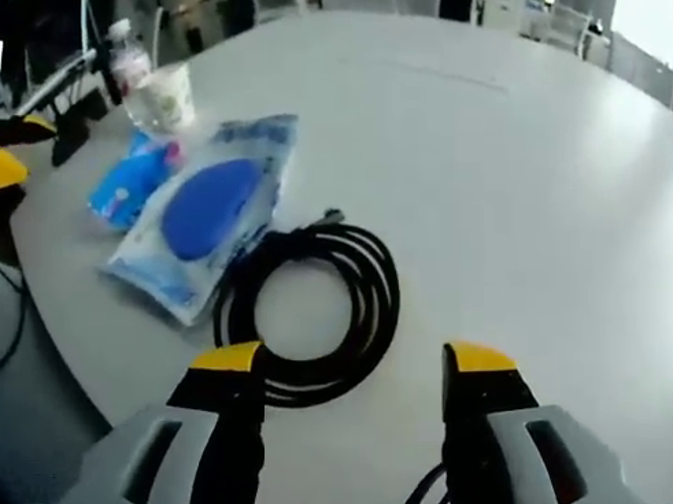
Operator: How far is the spot at (557, 400) from where the picture was taken in cm?
Robot: About 12.4 centimeters from the camera.
Operator: What's the depth to the bottle near (128, 54) in cm?
Robot: 24.7 centimeters from the camera.
Operator: Which is closer: the blue pouch near (128, 182), the spot at (232, 47)?
Robot: Should be the blue pouch near (128, 182).
Operator: Depth reading at the spot at (217, 366) in cm?
Robot: Roughly 8.4 centimeters from the viewpoint.
Operator: Verify: the spot at (325, 254) has smaller depth from the camera than the spot at (405, 125).
Robot: Yes.
Operator: Report the depth value at the spot at (380, 310). Answer in cm.
Robot: Looks like 16.3 centimeters.
